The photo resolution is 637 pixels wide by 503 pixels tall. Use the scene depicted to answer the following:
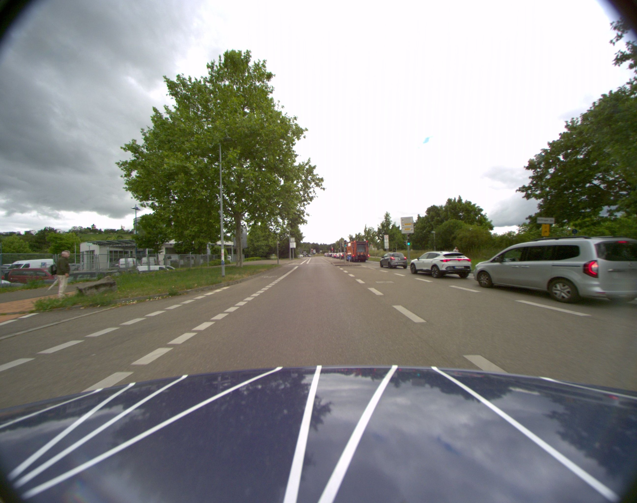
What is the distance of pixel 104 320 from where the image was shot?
612cm

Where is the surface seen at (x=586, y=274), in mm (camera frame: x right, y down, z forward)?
(6715, 523, 5626)

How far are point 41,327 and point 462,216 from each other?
40888 mm

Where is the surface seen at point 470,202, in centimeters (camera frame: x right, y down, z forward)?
(2341, -795, 3483)

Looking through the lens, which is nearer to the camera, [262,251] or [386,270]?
[386,270]

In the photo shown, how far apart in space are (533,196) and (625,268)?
54.7 ft

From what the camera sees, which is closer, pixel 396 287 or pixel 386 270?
pixel 396 287

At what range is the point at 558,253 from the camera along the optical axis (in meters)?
6.34

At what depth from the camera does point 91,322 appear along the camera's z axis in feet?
19.5

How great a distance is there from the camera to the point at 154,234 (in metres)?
31.6

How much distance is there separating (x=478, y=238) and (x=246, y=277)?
2713 centimetres

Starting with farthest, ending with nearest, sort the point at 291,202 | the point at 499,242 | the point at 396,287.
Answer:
the point at 499,242, the point at 291,202, the point at 396,287

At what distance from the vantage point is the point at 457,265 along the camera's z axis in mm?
11690

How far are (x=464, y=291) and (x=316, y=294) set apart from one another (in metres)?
6.02

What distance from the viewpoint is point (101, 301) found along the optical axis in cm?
748

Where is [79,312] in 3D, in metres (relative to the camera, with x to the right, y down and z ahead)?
(-7.29, 1.76, 6.79)

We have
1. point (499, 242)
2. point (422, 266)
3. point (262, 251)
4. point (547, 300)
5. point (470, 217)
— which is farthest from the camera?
point (262, 251)

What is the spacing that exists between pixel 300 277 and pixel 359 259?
876 inches

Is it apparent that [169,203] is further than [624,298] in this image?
Yes

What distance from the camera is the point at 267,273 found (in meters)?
18.3

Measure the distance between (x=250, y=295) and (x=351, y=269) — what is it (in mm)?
13850

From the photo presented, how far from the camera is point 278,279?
14209 mm

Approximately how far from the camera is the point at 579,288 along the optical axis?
575 centimetres
